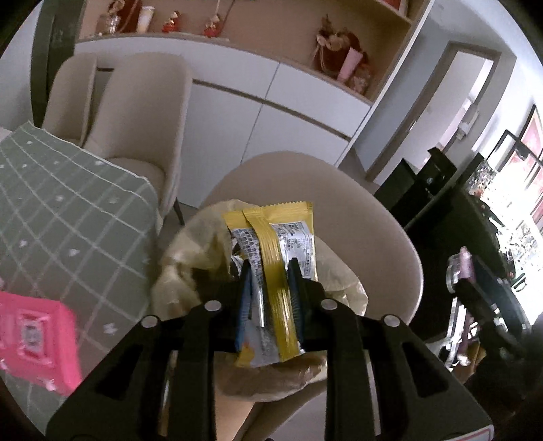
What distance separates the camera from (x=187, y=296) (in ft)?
0.540

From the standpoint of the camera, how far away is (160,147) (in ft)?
2.226

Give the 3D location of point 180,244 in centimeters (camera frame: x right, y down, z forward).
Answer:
(-8.8, 2.7, 19.2)

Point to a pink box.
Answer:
(34, 336)

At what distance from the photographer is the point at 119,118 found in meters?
0.581

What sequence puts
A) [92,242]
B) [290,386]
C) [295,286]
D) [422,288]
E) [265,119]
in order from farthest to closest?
[265,119]
[422,288]
[92,242]
[290,386]
[295,286]

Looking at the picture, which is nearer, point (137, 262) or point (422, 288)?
point (137, 262)

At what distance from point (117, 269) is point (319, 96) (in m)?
0.846

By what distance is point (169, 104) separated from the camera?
60.0 cm

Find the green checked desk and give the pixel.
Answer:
(65,216)

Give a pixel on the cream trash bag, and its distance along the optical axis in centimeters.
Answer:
(190,272), 19.0 centimeters

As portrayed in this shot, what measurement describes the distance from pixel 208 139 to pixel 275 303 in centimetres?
93.0

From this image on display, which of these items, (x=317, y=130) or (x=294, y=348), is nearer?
(x=294, y=348)

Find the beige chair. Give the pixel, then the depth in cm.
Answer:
[382, 238], 25.0 cm

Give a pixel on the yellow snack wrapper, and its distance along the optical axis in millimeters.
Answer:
(281, 257), 114 millimeters

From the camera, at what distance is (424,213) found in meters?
1.415

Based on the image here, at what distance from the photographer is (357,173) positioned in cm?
243.2

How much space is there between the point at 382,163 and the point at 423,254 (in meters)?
1.344

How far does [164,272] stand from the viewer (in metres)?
0.167

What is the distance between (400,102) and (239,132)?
229.9 centimetres

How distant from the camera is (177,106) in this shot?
1.995 feet

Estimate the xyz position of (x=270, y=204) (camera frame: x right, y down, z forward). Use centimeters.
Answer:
(0.2, -1.7, 28.3)
